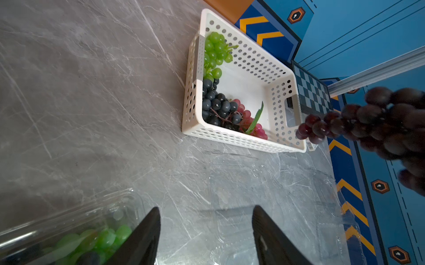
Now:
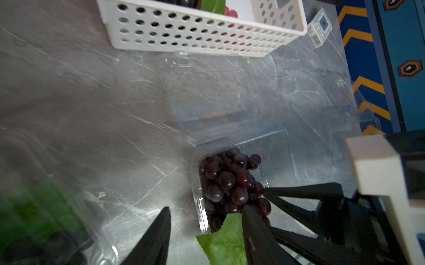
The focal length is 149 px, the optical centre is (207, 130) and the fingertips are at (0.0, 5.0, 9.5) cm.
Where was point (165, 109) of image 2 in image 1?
[202, 182]
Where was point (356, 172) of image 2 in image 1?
out of view
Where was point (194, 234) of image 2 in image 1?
out of view
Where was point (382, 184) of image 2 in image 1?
out of view
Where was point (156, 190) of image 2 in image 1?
[182, 251]
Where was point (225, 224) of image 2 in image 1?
out of view
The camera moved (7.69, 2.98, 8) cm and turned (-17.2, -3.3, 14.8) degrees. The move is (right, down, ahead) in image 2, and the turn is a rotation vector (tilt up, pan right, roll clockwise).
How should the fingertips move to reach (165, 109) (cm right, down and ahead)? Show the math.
Same point in image 1: (202, 182)
Lens distortion: small
Without the rotation = (202, 182) rotated by (17.2, 3.3, -14.8) degrees = (218, 134)
Disparity in x = 218 − 165 = 53 px
Pixels from centre = 218 − 207 = 11 px
Depth = (focal length × move right − pixels from centre × move ahead) ÷ disparity = (149 × 7.69 − 11 × 8) ÷ 53 = (1145.81 − 88) ÷ 53 = 1057.81 ÷ 53 = 20.0 cm
Right of the camera ≈ -5.7 cm
Down from the camera ≈ -2.6 cm
From the fingertips = (right, down, depth) − fingertips = (-5.7, -2.6, 20.0) − (0.0, 5.0, 9.5) = (-5.7, -7.6, 10.5) cm
Would closing now pinch that exact spot? no
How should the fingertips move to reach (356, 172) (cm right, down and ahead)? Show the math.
Same point in image 1: out of view, so can't triangulate
Estimated depth ≈ 9.9 cm
Right of the camera ≈ 10.0 cm
Down from the camera ≈ 2.6 cm
From the fingertips = (right, down, depth) − fingertips = (10.0, 2.6, 9.9) − (0.0, 5.0, 9.5) = (10.0, -2.4, 0.4) cm
Would closing now pinch that exact spot? no
